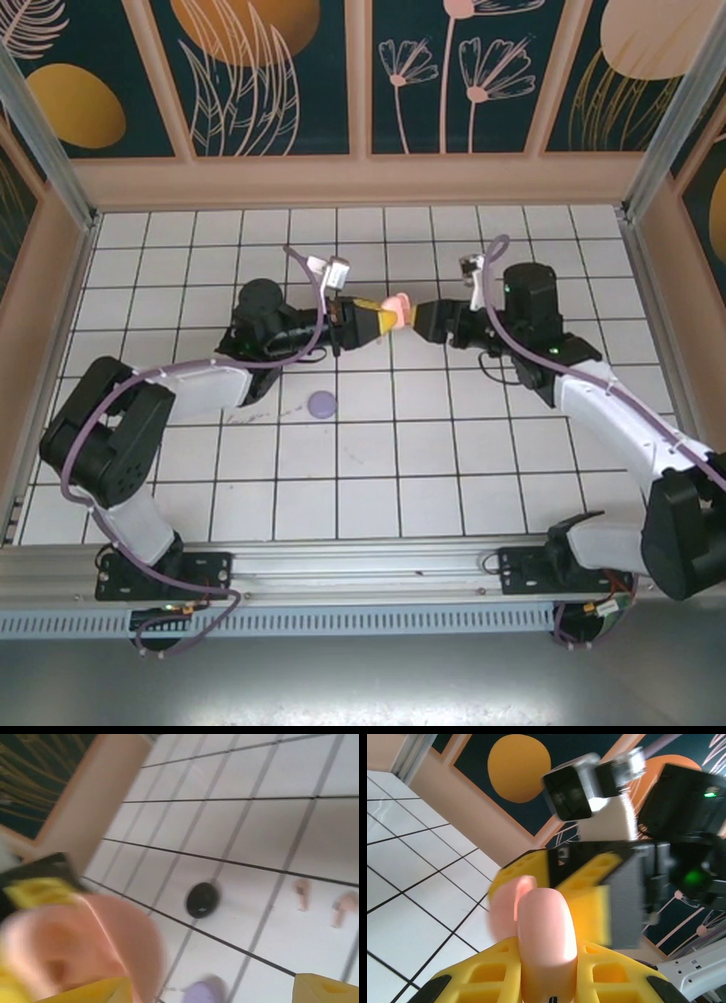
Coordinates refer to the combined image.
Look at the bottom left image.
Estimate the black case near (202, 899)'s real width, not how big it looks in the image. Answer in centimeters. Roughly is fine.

5

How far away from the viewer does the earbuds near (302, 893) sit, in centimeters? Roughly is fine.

32

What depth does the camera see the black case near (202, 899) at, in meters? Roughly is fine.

0.39

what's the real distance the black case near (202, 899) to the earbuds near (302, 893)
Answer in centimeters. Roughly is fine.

13

